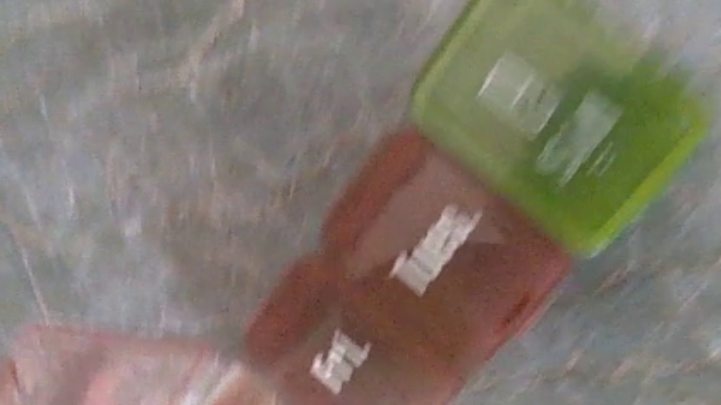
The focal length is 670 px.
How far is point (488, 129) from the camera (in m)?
0.106
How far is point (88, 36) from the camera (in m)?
0.154
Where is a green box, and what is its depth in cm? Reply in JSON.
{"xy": [557, 107], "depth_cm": 10.2}
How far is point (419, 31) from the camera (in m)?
0.130
